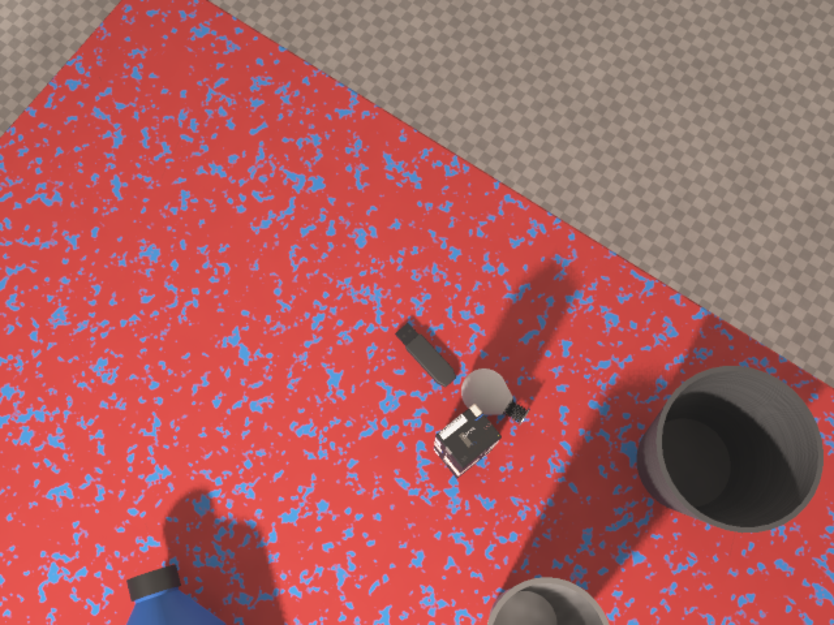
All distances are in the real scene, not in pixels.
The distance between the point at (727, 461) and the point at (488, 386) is 169 mm.
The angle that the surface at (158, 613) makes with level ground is 40 deg.
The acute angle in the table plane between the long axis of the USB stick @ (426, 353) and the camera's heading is 40 deg.
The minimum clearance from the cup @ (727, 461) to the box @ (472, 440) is 85 mm.
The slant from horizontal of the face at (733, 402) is 82 deg.
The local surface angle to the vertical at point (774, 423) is 8 deg.
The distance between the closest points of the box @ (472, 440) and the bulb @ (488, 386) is 7 mm.
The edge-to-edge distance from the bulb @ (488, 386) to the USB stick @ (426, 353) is 8 mm.
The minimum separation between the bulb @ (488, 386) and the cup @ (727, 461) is 74 mm.
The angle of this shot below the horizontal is 75 deg.
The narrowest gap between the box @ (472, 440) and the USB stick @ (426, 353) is 28 mm.
